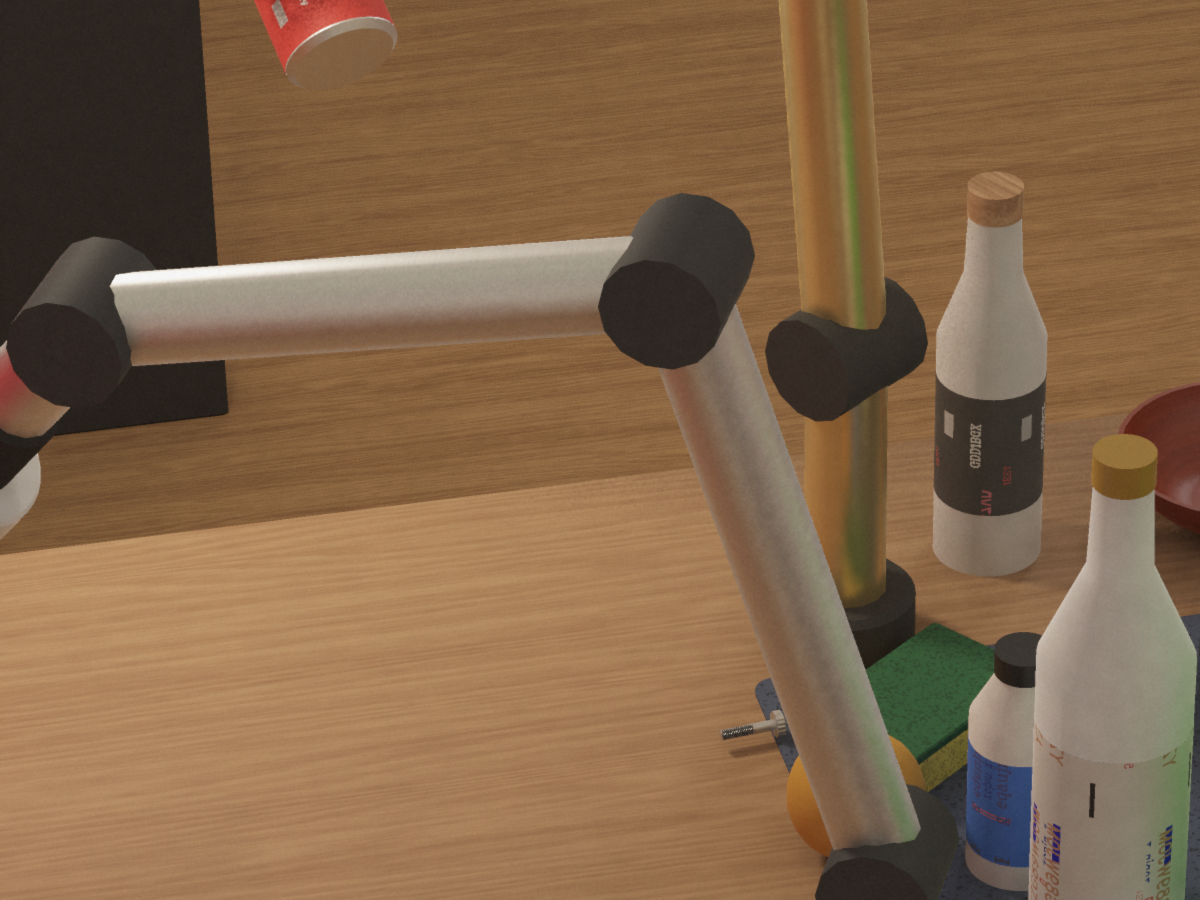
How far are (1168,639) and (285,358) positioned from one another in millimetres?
1936

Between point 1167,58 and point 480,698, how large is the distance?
2076 mm

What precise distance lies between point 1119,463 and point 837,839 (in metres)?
0.219

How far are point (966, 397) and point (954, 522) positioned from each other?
8.4 cm

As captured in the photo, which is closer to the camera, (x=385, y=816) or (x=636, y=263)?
(x=636, y=263)

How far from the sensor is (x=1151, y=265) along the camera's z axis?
434.2 cm

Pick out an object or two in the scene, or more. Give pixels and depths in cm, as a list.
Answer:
- bottle (990, 396): 274.3 cm

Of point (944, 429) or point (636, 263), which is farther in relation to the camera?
point (944, 429)

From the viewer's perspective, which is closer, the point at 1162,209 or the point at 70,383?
the point at 70,383

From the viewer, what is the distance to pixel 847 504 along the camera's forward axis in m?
2.683

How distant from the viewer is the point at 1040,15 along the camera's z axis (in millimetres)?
4726

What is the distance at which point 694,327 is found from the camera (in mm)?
2229

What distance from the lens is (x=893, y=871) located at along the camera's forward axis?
2.360 m

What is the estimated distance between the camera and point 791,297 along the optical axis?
431.0 centimetres

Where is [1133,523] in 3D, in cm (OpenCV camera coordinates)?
(24.7, 3.4, 235.9)

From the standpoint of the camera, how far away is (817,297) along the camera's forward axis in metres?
2.622

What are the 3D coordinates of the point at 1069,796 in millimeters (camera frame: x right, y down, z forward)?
(224, 165, 2424)

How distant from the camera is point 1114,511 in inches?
92.76
